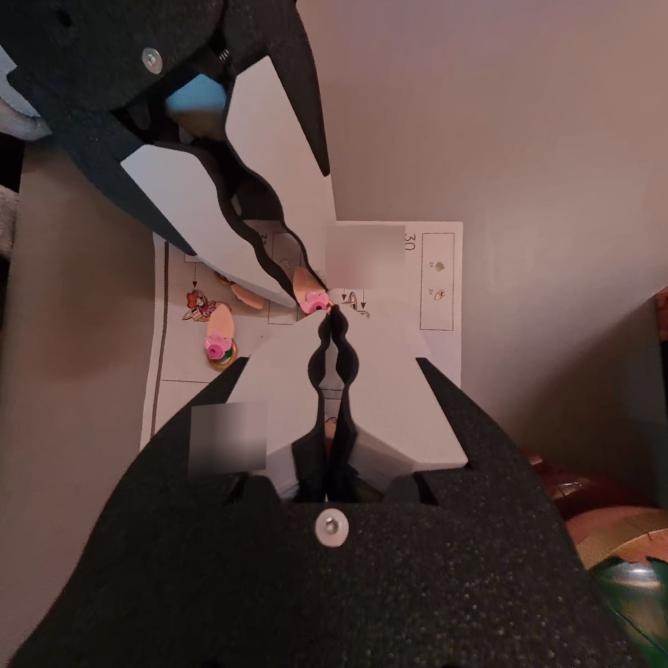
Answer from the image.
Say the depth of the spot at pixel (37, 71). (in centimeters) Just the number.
8.6
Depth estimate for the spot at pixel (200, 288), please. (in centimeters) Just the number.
16.7
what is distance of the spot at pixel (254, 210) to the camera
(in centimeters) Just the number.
16.9
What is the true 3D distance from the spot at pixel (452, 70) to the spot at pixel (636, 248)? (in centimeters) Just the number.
14.4
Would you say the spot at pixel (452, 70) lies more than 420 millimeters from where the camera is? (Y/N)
N
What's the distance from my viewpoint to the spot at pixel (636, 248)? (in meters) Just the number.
0.148
